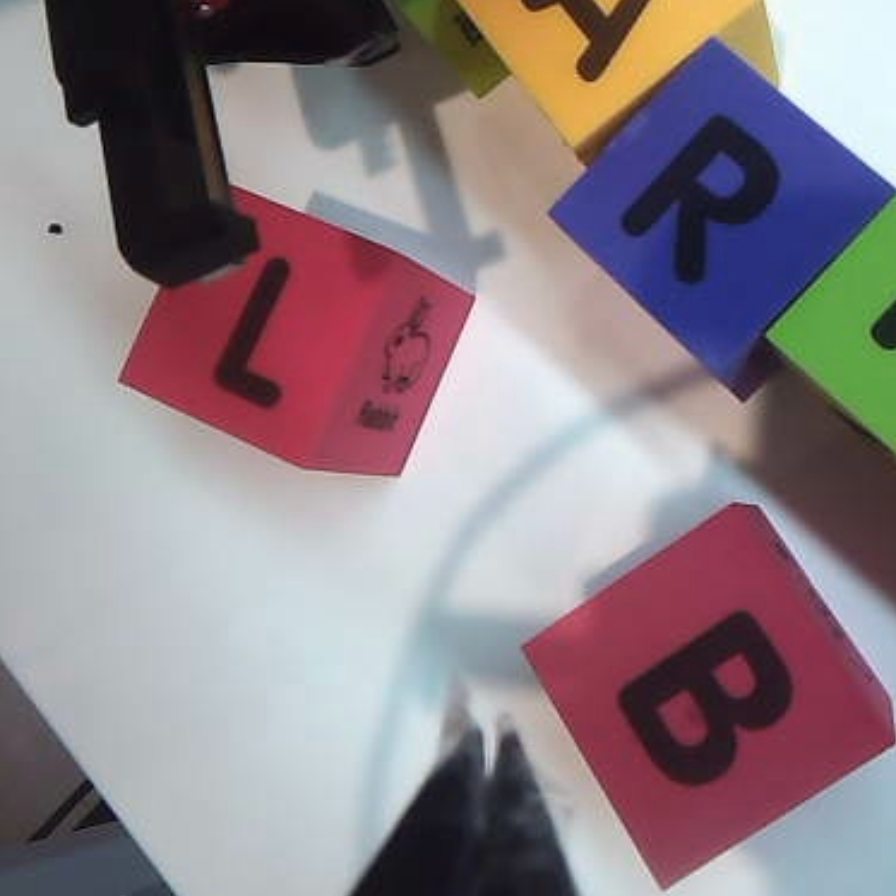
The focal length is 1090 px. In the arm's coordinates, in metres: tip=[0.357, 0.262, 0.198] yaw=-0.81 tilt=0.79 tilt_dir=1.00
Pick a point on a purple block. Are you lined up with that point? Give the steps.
Purple block: at (721, 200)
Where the gripper would land, going straight down: (685, 659)
Offset right in the picture ≈ 0.008 m
Offset up in the picture ≈ 0.088 m
Picture right, in the arm's axes = (cos(yaw), sin(yaw)) = (cos(-0.81), sin(-0.81)) = (0.689, -0.724)
Picture up, in the arm's axes = (-sin(yaw), cos(yaw)) = (0.724, 0.689)
Move = offset right * picture right + offset up * picture up = 0.008 * (0.689, -0.724) + 0.088 * (0.724, 0.689) = (0.069, 0.055) m
Target = tip + move = (0.357, 0.262) + (0.069, 0.055) = (0.426, 0.317) m
Length of the move = sqrt(0.069^2 + 0.055^2) = 0.088 m
Lined up (within 0.02 m)? 0.088 >= 0.02, so no
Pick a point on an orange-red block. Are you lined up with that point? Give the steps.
Orange-red block: at (311, 351)
Where the gripper would land, going straight down: (685, 659)
Offset right in the picture ≈ -0.081 m
Offset up in the picture ≈ 0.060 m
Picture right, in the arm's axes = (cos(yaw), sin(yaw)) = (cos(-0.81), sin(-0.81)) = (0.689, -0.724)
Picture up, in the arm's axes = (-sin(yaw), cos(yaw)) = (0.724, 0.689)
Move = offset right * picture right + offset up * picture up = -0.081 * (0.689, -0.724) + 0.060 * (0.724, 0.689) = (-0.012, 0.100) m
Target = tip + move = (0.357, 0.262) + (-0.012, 0.100) = (0.345, 0.362) m
Length of the move = sqrt((-0.012)^2 + 0.100^2) = 0.101 m
Lined up (within 0.02 m)? 0.101 >= 0.02, so no
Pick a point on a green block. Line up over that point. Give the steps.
Green block: at (875, 327)
Where the gripper would land, going straight down: (685, 659)
Offset right in the picture ≈ 0.036 m
Offset up in the picture ≈ 0.061 m
Picture right, in the arm's axes = (cos(yaw), sin(yaw)) = (cos(-0.81), sin(-0.81)) = (0.689, -0.724)
Picture up, in the arm's axes = (-sin(yaw), cos(yaw)) = (0.724, 0.689)
Move = offset right * picture right + offset up * picture up = 0.036 * (0.689, -0.724) + 0.061 * (0.724, 0.689) = (0.069, 0.016) m
Target = tip + move = (0.357, 0.262) + (0.069, 0.016) = (0.426, 0.278) m
Length of the move = sqrt(0.069^2 + 0.016^2) = 0.071 m
Lined up before moving (within 0.02 m)? 0.071 >= 0.02, so no
